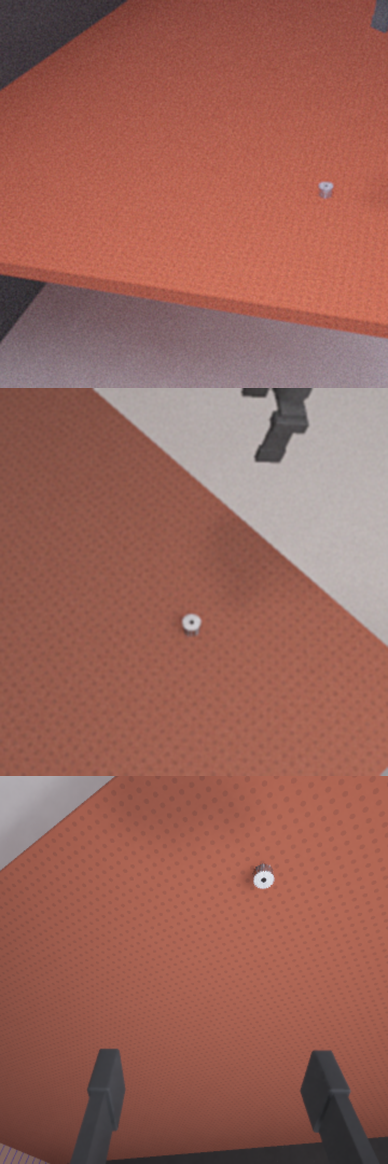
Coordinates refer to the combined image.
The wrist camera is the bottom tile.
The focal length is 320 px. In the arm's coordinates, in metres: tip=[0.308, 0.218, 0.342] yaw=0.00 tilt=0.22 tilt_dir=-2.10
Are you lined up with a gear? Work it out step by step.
Gear: pixel (263, 876)
Going straight down, the gripper lands at: (230, 809)
Error right in the image ≈ 0.047 m
Error up in the image ≈ -0.070 m
Image right, in the arm's axes = (cos(yaw), sin(yaw)) = (cos(0.00), sin(0.00)) = (1.000, 0.000)
Image up, in the arm's axes = (-sin(yaw), cos(yaw)) = (0.000, 1.000)
Move = error right × image right + error up × image up = 0.047 × (1.000, 0.000) + (-0.070) × (0.000, 1.000) = (0.047, -0.070) m
Goal = tip + move = (0.308, 0.218) + (0.047, -0.070) = (0.355, 0.148) m
Length of the move = √(0.047² + (-0.070)²) = 0.084 m
Lined up (within 0.02 m)? 0.084 ≥ 0.02, so no
